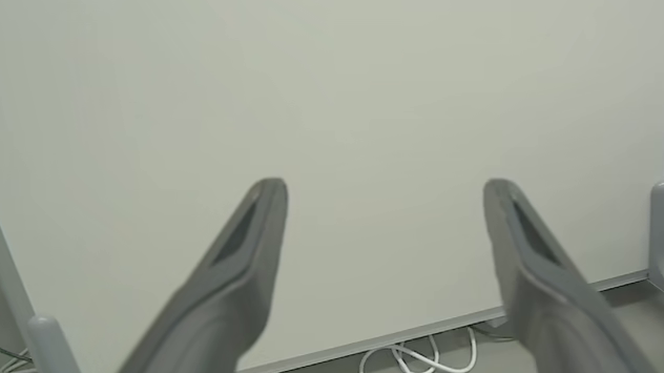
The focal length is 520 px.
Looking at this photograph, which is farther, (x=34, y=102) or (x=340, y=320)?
(x=340, y=320)

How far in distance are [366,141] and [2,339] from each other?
1.029 m

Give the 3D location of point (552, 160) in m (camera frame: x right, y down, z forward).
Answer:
(0.335, -0.039, 0.746)

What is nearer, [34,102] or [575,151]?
[34,102]

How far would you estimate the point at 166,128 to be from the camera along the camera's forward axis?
0.688m

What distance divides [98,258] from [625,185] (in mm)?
793

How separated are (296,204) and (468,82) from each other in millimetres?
295

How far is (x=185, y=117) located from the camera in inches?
26.94

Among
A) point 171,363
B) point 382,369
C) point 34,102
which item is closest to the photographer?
point 171,363

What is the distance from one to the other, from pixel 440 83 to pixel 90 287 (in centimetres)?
56.0

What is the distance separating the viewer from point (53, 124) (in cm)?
67.7

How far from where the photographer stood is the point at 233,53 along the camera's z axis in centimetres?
65.9

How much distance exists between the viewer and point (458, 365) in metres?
0.846

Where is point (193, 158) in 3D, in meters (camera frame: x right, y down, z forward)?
(-0.178, -0.038, 0.704)

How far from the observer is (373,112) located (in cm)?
70.0

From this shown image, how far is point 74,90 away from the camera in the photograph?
0.663 metres

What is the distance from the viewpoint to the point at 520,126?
2.370 feet

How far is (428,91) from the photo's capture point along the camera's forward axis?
0.694m

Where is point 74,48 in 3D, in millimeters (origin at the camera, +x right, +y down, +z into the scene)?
(-305, -166, 645)

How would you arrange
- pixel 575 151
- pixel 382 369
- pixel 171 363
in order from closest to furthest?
1. pixel 171 363
2. pixel 575 151
3. pixel 382 369

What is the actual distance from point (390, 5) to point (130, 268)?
50.3cm

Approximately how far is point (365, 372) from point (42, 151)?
581 millimetres

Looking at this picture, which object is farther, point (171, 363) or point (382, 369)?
point (382, 369)
